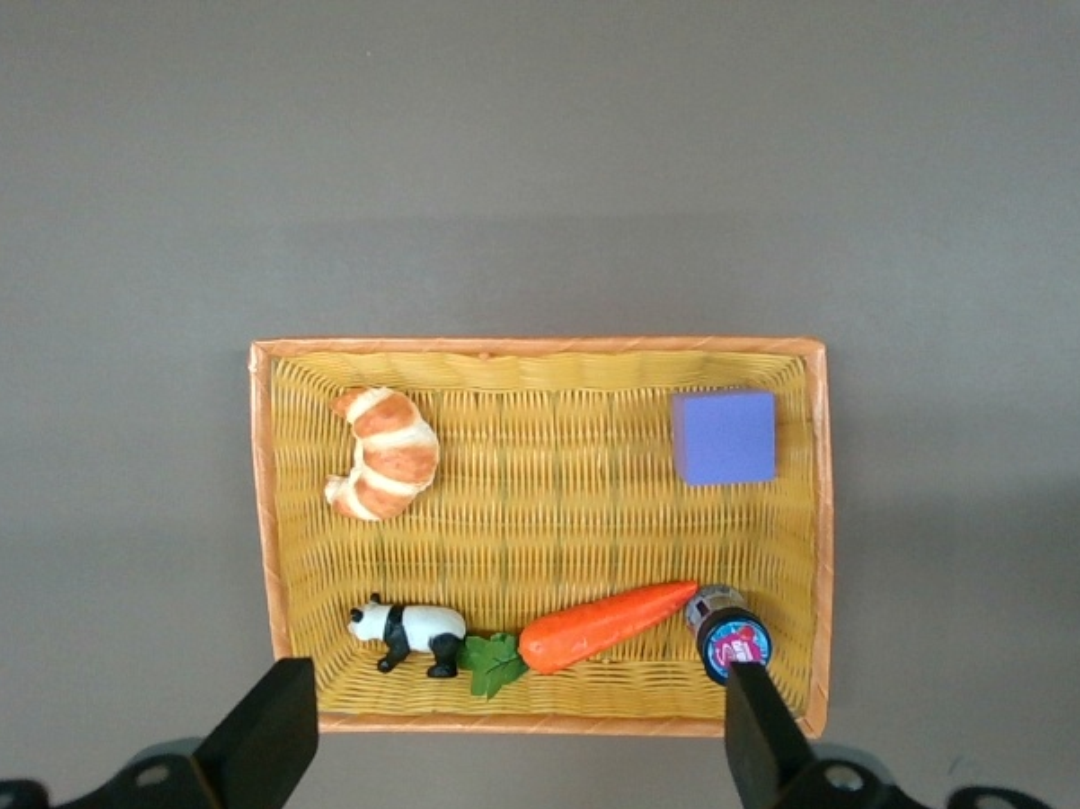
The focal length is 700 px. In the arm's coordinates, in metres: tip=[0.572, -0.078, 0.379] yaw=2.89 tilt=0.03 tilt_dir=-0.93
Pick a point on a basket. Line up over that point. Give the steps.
Basket: at (556, 504)
Spot straight below the gripper: (561, 484)
Error right in the picture: about -0.005 m
Error up in the picture: about -0.015 m
Picture right, in the arm's axes = (cos(yaw), sin(yaw)) = (cos(2.89), sin(2.89)) = (-0.969, 0.249)
Picture up, in the arm's axes = (-sin(yaw), cos(yaw)) = (-0.249, -0.969)
Move = error right * picture right + error up * picture up = -0.005 * (-0.969, 0.249) + (-0.015) * (-0.249, -0.969) = (0.009, 0.013) m
Goal = tip + move = (0.572, -0.078) + (0.009, 0.013) = (0.581, -0.065) m
Distance to move = sqrt(0.009^2 + 0.013^2) = 0.016 m
Lined up before the move (within 0.02 m)? 0.016 < 0.02, so yes
